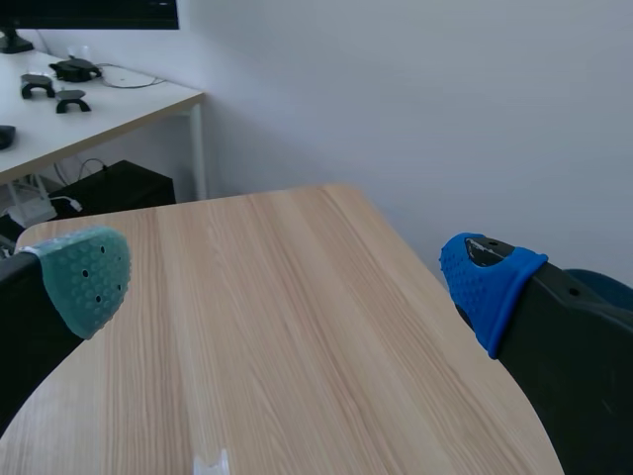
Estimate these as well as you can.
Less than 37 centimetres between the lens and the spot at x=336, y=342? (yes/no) no
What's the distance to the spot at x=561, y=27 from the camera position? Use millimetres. approximately 641 millimetres
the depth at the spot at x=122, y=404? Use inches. approximately 16.4 inches
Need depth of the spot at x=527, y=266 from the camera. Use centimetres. approximately 8.6 centimetres
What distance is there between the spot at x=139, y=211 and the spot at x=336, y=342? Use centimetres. approximately 42.5 centimetres
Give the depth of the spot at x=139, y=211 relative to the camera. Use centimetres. approximately 68.2 centimetres
